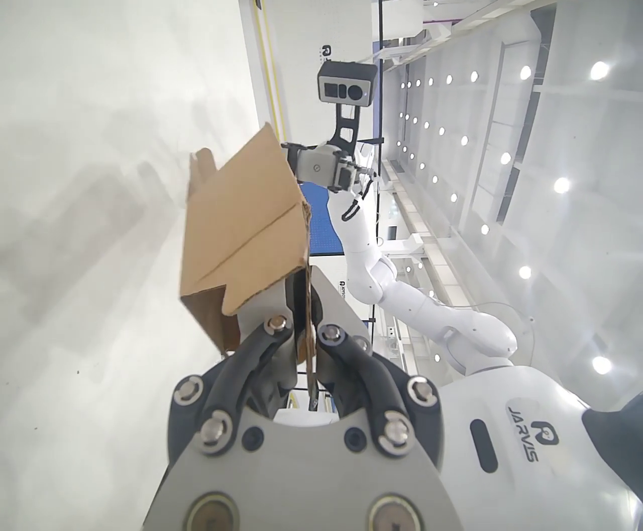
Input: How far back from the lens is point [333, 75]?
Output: 0.268 m
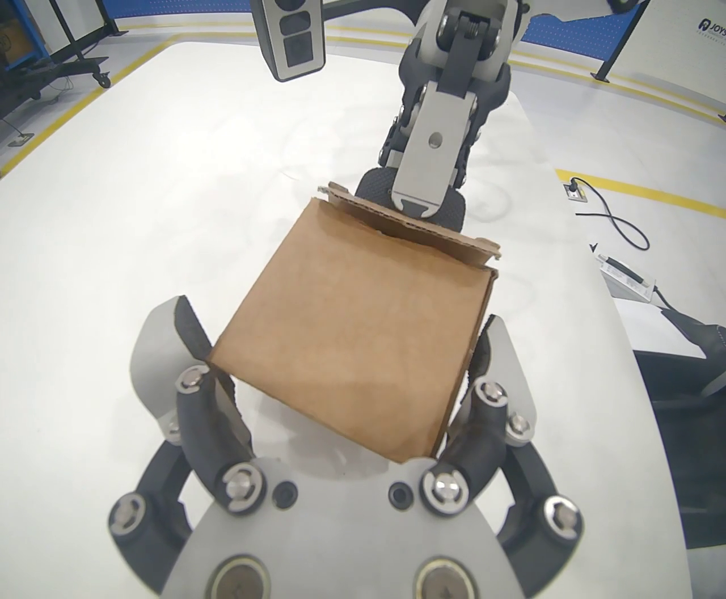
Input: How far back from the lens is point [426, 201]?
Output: 0.108 m
